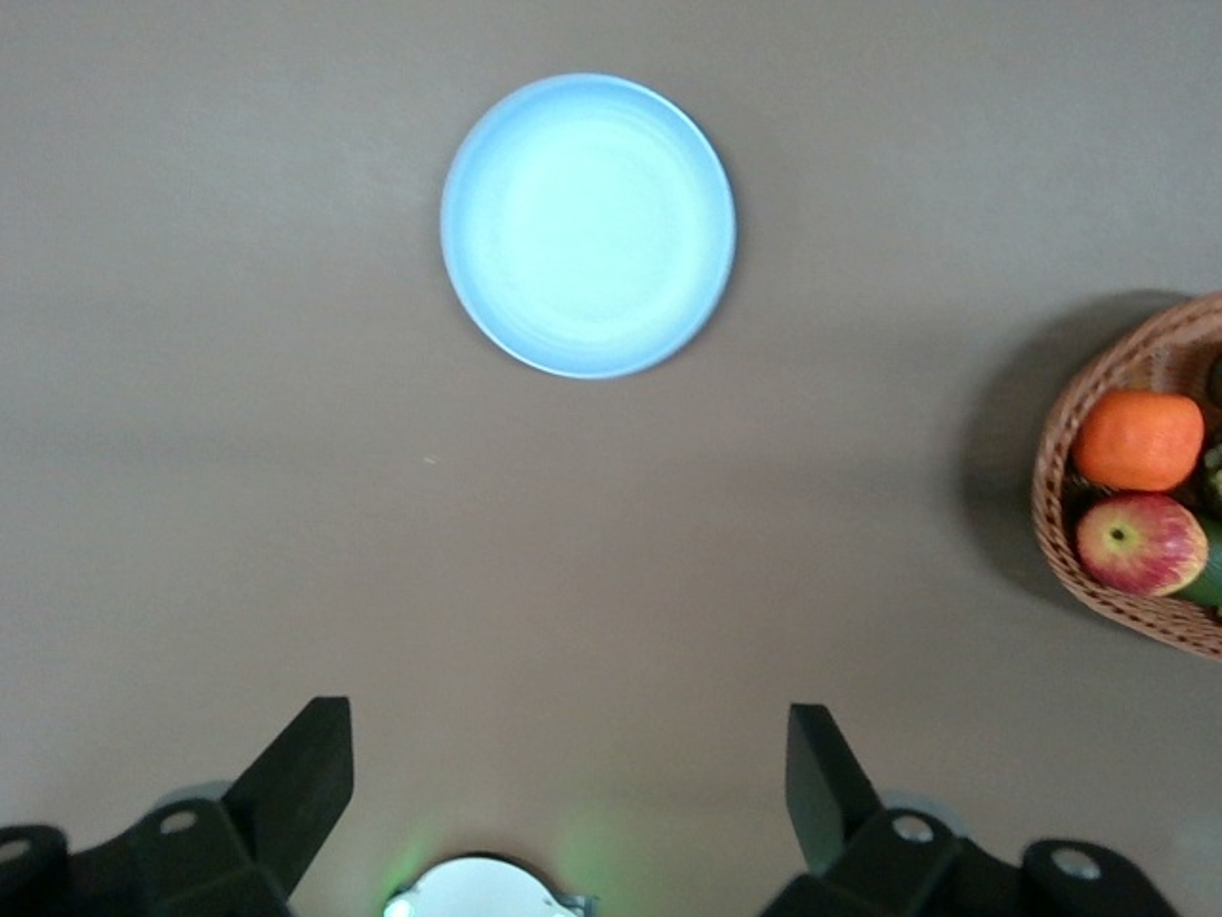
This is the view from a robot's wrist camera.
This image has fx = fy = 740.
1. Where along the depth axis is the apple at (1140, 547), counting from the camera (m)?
approx. 0.477 metres
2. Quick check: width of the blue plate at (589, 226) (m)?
approx. 0.205 metres
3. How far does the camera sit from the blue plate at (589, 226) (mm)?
approx. 523 millimetres
